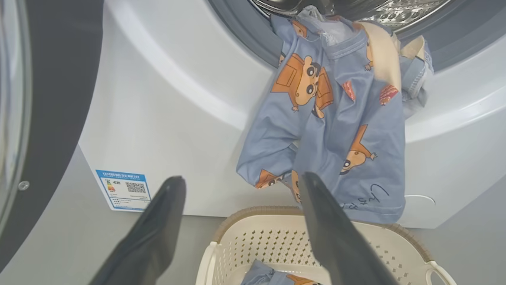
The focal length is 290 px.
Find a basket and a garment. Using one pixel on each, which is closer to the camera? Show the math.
Basket: pixel (262, 235), depth ≈ 40.8 cm
Garment: pixel (330, 109), depth ≈ 28.5 cm
Compare the depths: 28.5 < 40.8
Answer: garment
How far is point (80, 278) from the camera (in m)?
0.402
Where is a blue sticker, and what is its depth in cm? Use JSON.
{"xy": [125, 187], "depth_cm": 40.9}
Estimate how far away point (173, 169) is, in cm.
38.4
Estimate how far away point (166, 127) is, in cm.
33.3
